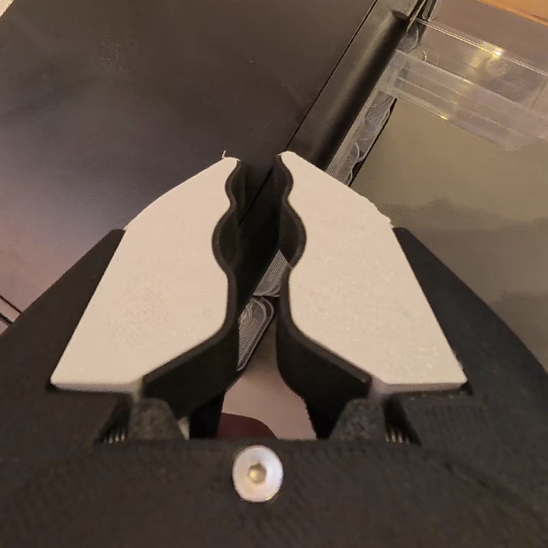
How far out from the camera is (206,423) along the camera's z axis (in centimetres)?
28.6

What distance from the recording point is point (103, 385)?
0.067 m

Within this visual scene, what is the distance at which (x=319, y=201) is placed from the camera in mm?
102

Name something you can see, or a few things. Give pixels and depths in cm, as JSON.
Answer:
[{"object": "black plastic drawer cabinet", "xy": [144, 36], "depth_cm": 14.8}]

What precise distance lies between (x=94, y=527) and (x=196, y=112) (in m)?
0.129

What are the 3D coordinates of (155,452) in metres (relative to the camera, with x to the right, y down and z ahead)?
(-0.015, 0.021, 0.056)

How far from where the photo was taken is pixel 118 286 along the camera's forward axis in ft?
0.264

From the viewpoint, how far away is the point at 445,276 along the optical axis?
0.278 feet

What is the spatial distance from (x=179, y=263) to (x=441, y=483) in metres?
0.057

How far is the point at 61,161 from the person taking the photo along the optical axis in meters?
0.149

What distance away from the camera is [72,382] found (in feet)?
0.218

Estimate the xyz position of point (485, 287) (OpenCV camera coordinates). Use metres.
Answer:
(0.169, 0.006, 0.337)

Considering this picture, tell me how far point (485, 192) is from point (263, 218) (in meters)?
0.276

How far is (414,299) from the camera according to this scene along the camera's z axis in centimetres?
8.0
